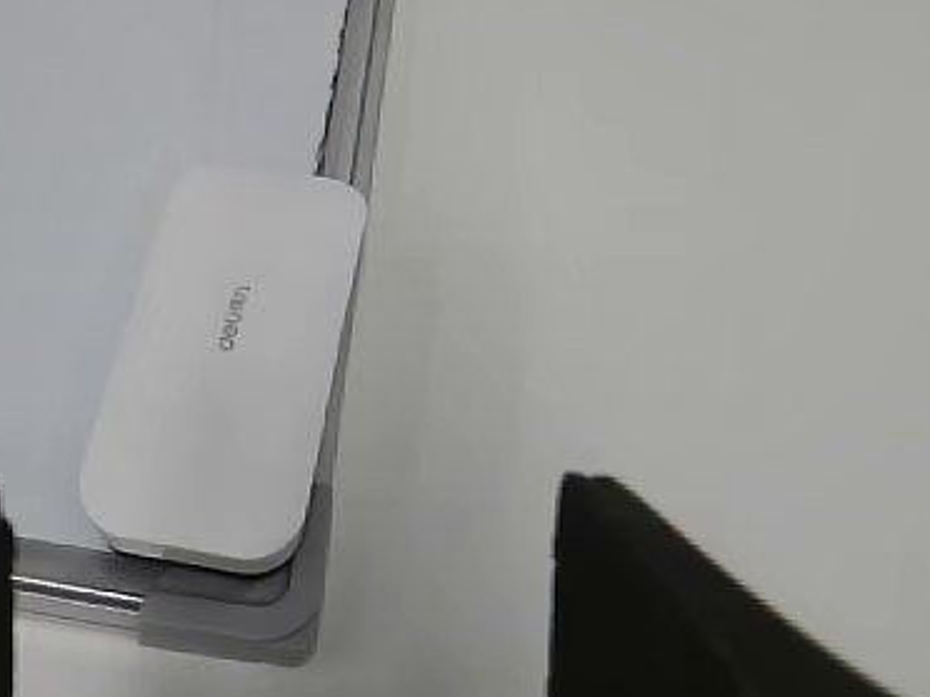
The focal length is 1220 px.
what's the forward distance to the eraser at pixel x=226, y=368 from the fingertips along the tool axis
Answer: ~204 millimetres.
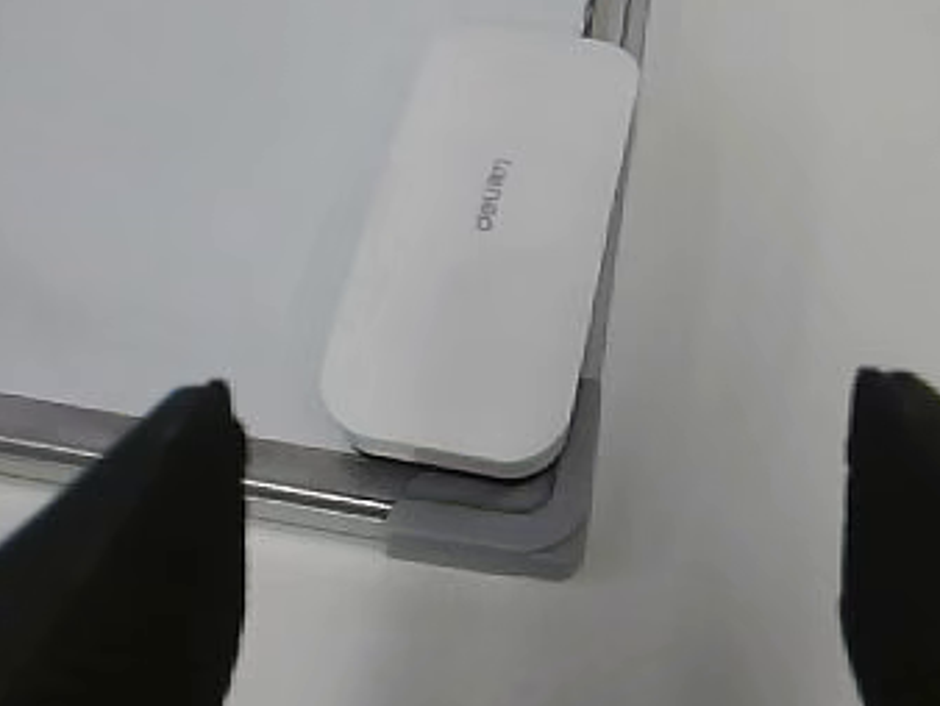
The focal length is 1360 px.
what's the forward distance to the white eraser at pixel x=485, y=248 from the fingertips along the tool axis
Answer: ~206 millimetres.
